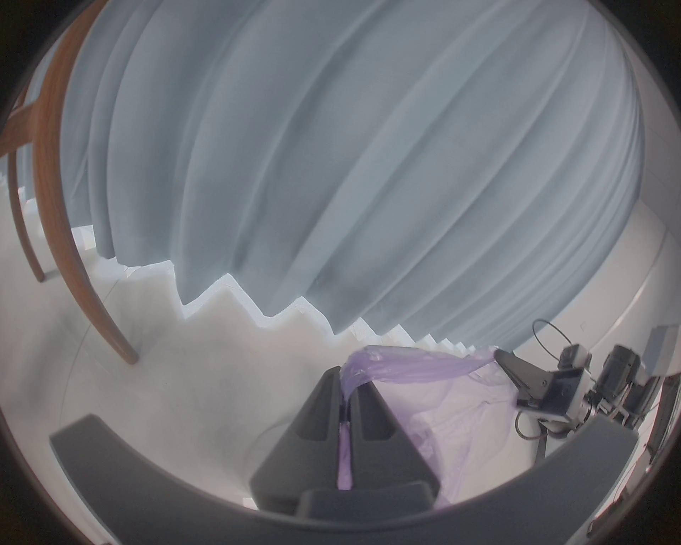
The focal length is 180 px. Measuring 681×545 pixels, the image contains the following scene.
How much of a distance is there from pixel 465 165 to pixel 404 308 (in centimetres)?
38.4

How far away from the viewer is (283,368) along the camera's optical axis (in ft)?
1.235

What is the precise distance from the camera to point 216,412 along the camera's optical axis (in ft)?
0.780

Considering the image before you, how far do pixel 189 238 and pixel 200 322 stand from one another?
8.24 inches

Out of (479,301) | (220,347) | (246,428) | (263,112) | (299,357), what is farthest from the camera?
(479,301)

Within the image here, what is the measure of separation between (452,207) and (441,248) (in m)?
0.153

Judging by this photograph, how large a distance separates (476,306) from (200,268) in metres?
0.888

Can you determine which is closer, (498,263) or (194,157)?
(194,157)

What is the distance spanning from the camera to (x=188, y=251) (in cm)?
23.5

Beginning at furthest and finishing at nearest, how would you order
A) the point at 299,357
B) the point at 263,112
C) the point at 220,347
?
the point at 299,357 → the point at 220,347 → the point at 263,112

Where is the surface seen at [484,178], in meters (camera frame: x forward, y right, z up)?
(0.244, 0.250, 0.162)

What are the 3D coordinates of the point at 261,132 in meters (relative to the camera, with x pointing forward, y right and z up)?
(0.202, -0.107, 0.191)

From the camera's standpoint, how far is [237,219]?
297mm

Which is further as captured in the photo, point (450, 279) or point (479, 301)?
point (479, 301)

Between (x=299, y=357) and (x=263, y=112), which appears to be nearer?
(x=263, y=112)

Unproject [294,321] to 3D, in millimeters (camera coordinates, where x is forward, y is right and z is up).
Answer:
(479, -123, -133)

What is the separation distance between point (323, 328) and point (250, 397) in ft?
0.883

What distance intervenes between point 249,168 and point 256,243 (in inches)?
5.88

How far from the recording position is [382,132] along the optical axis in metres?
0.196

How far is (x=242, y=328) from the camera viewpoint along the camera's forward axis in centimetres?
38.5

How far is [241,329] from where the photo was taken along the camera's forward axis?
38.3 cm

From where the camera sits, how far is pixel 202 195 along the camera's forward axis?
19.4 cm

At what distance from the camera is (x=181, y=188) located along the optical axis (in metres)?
0.240
